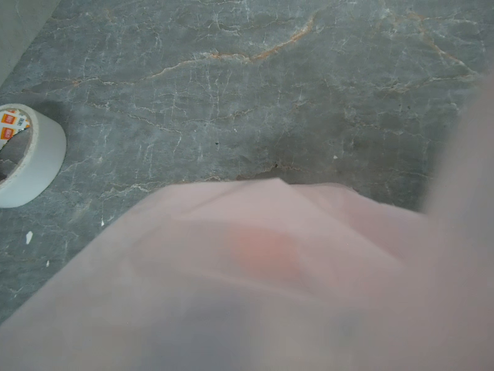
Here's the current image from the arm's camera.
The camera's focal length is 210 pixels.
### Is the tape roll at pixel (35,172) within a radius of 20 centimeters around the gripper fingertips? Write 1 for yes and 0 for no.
0

